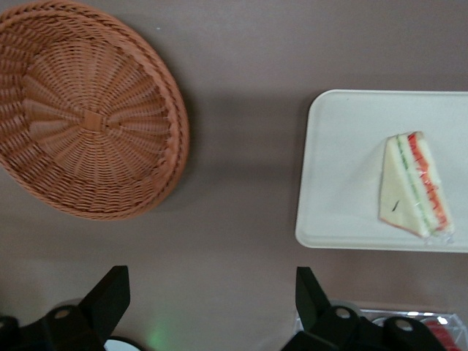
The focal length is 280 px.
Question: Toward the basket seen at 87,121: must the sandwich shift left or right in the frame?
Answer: left

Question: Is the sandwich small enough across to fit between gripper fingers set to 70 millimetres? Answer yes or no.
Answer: no

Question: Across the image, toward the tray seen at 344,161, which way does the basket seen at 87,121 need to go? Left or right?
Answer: right

